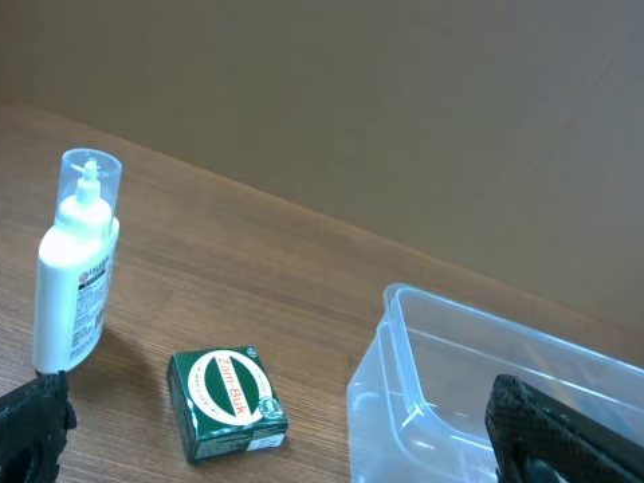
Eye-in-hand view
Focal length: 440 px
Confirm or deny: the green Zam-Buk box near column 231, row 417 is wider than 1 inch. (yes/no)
Yes

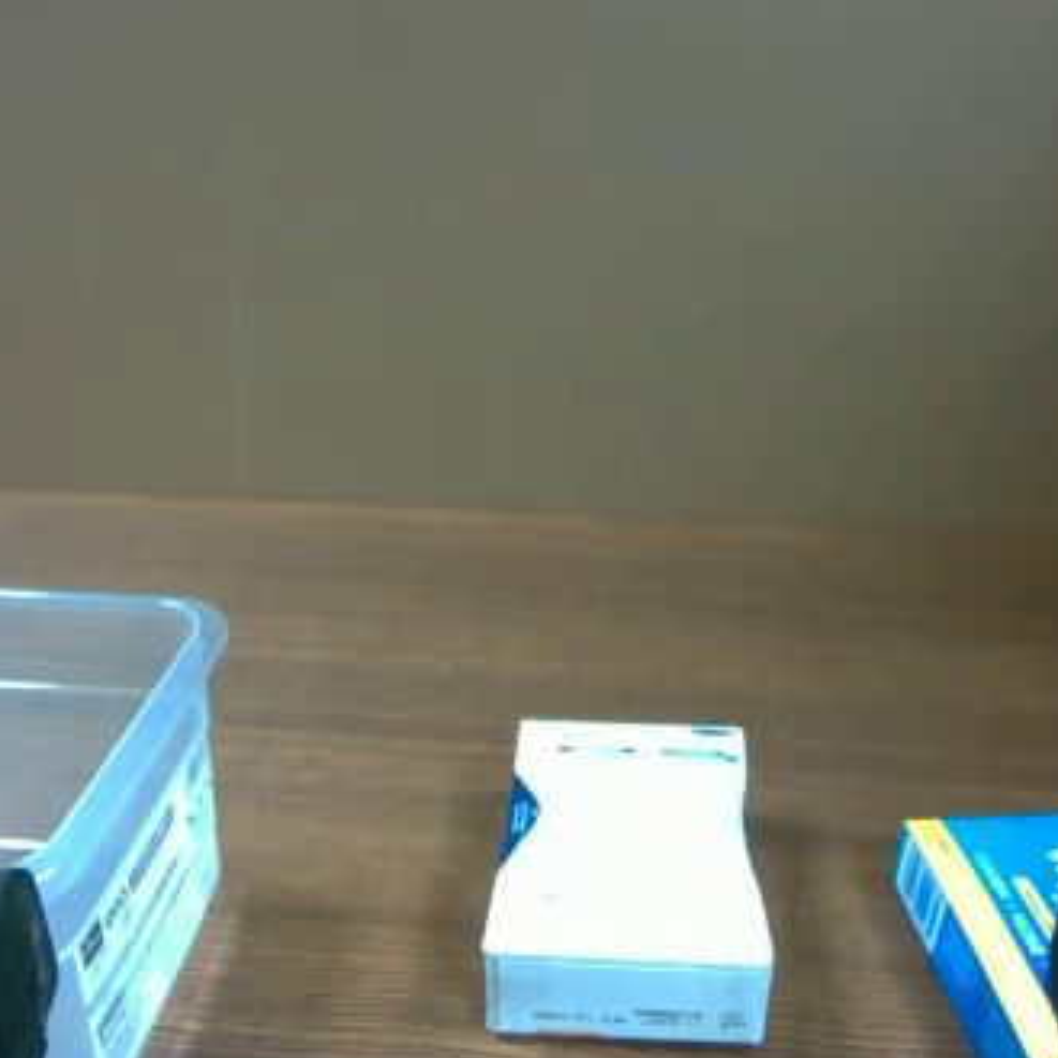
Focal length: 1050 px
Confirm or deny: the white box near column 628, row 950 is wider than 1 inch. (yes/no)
Yes

